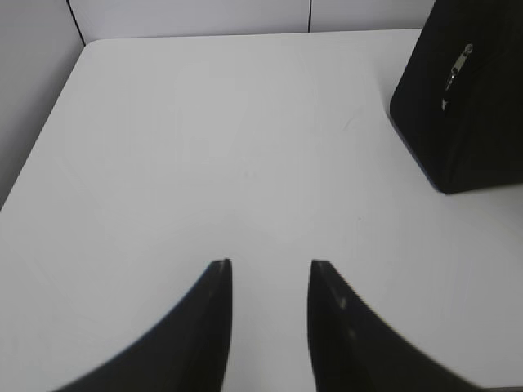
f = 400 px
The left/right gap between the gripper fingers and the silver zipper at pixel (469, 48) measures 18.4 cm to the right.
Counting only the direction the gripper points, the silver zipper at pixel (469, 48) is ahead of the jaw tips by 28.9 cm.
To reach the black bag at pixel (456, 105), the hand has to go right.
The along-axis distance from the fingertips to the black bag at pixel (456, 105) works out to 29.3 cm.
